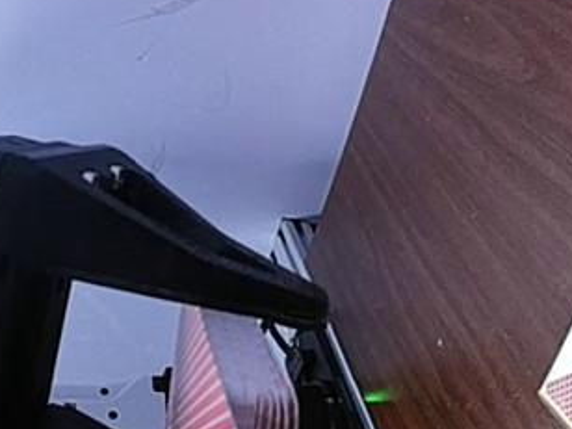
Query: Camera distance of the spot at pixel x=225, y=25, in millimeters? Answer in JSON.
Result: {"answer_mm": 503}
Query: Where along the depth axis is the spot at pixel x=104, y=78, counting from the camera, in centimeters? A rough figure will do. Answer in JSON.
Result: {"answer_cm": 51}
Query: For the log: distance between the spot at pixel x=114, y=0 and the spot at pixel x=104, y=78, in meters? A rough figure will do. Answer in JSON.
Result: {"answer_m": 0.07}
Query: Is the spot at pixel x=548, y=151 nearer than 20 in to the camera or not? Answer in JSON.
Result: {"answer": true}
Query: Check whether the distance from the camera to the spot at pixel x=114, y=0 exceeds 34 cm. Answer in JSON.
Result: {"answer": true}
